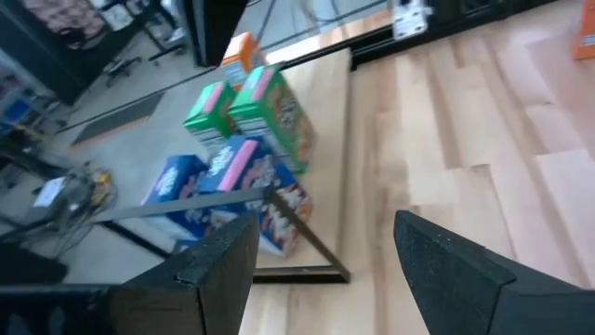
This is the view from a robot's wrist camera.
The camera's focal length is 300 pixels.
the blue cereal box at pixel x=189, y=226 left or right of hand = left
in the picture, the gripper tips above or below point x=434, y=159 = below
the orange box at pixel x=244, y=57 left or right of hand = left
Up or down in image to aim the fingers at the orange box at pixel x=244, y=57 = up
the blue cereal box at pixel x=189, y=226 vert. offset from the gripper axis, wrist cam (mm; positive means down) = 99
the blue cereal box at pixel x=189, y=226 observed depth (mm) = 298
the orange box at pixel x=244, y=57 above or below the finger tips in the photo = above
